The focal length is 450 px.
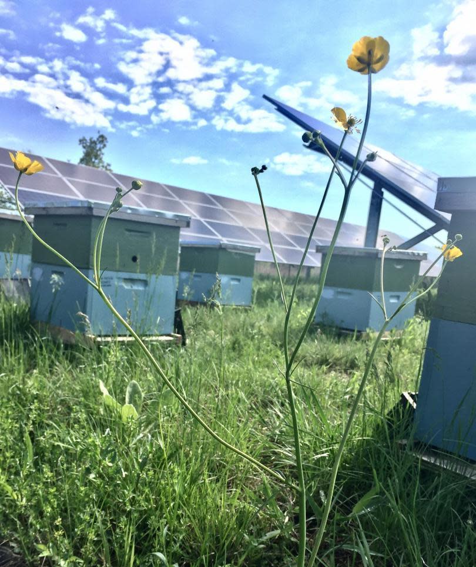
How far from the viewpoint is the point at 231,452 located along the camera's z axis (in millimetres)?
1791

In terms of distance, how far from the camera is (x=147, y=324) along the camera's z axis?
3.51m

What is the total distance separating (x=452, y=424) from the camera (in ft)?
5.28

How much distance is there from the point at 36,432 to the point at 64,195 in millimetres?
8902

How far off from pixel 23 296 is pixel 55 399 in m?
2.71

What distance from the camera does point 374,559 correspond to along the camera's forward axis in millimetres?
1388

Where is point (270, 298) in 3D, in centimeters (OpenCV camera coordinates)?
(53, 25, 741)

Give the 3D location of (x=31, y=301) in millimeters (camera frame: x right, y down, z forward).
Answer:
(-1778, 154, 3891)

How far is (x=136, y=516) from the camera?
1.44 meters

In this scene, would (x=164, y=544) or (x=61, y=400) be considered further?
(x=61, y=400)

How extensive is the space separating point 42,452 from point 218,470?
0.75 meters

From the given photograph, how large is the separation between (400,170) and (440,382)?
5500 mm

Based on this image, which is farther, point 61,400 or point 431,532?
point 61,400

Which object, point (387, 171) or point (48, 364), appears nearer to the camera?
point (48, 364)

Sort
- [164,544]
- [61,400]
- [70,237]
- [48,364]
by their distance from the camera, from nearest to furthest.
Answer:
[164,544] < [61,400] < [48,364] < [70,237]

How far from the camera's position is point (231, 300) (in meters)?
7.04

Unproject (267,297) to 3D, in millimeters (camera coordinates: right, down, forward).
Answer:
(504, 234, 7672)

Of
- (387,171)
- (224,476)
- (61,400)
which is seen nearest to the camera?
(224,476)

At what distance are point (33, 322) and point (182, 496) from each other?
2.80 metres

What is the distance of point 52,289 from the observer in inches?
145

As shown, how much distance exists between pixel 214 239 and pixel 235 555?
10121 mm

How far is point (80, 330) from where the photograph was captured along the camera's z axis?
331 cm

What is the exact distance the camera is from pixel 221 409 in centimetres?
202
